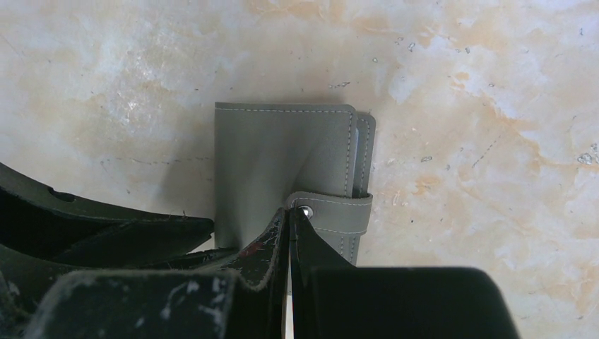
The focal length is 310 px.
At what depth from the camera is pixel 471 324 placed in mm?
30

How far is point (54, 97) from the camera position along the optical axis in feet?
0.534

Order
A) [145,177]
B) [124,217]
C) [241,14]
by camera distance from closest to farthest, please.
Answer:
1. [124,217]
2. [241,14]
3. [145,177]

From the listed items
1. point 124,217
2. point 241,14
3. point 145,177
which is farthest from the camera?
point 145,177

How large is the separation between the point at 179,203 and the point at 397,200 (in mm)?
124

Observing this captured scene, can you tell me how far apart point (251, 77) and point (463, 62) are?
0.109 m

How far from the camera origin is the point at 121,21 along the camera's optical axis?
0.153 meters

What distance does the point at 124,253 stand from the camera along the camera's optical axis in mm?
131

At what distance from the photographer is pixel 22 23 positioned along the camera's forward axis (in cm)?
15.5

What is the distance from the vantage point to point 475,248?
0.177 metres

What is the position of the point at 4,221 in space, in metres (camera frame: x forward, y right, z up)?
(0.088, -0.086, -0.015)

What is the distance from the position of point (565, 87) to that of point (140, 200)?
0.238 metres

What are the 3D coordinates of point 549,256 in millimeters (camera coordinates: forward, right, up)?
(178, 147, -50)

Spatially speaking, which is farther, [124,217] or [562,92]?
[562,92]

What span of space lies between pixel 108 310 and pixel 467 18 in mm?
181

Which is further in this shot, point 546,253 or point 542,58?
point 546,253

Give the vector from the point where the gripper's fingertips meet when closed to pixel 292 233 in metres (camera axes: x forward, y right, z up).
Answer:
(-0.040, 0.001, -0.002)

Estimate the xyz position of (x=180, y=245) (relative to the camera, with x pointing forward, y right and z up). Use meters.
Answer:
(0.159, -0.062, -0.039)

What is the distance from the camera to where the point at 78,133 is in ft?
0.548

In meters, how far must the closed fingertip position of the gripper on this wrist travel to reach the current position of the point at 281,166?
0.025

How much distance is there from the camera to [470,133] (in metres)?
0.162

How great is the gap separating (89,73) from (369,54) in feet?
0.481

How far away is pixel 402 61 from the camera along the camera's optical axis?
0.155 metres

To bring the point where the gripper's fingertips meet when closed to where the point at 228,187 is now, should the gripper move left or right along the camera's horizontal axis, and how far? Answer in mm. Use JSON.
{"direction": "left", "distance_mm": 35}

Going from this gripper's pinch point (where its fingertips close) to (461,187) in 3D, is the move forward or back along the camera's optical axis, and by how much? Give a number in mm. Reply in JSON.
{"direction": "forward", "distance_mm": 20}
